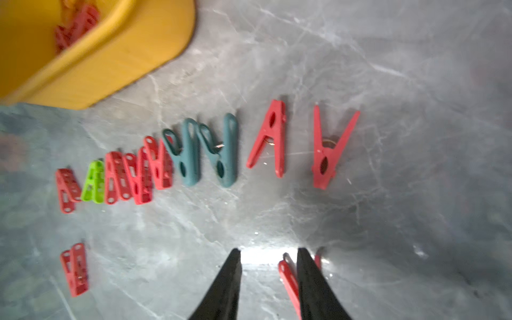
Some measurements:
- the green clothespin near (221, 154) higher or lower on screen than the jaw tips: higher
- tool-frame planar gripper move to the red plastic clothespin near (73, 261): 23 centimeters left, 12 centimeters down
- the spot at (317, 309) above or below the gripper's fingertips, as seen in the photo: below
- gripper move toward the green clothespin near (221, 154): 4 centimeters left, 2 centimeters up, 7 centimeters forward
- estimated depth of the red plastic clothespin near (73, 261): 22 centimeters
